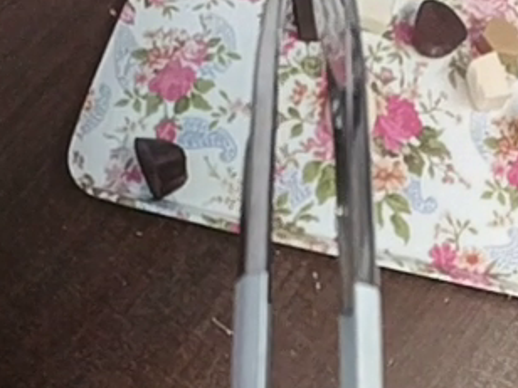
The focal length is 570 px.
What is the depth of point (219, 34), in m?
0.30
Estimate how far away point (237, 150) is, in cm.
28.7
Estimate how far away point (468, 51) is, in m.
0.31
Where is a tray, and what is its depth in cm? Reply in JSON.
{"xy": [488, 214], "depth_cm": 29.3}
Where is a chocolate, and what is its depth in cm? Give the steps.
Location: (162, 160)
Edge pixels: (153, 138), (174, 190)
Apparent span = sqrt((174 - 153)**2 + (190 - 138)**2) = 56 px
True span ~ 2.7 cm
Depth = focal length * true span / apparent span = 570 * 2.7 / 56 = 27.5 cm
